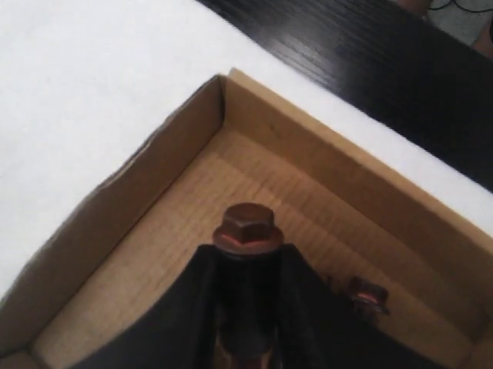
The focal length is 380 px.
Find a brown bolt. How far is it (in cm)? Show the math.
Pixel: (247, 232)
Edges: (216, 228), (278, 228)
Apparent span = 278 - 216 = 62 px
True span ≈ 1.8 cm
Distance = focal length * true span / apparent span = 380 * 1.8 / 62 = 11.0 cm
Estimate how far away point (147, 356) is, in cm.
6.2
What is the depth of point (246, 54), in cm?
20.0
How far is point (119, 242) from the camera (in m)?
0.171
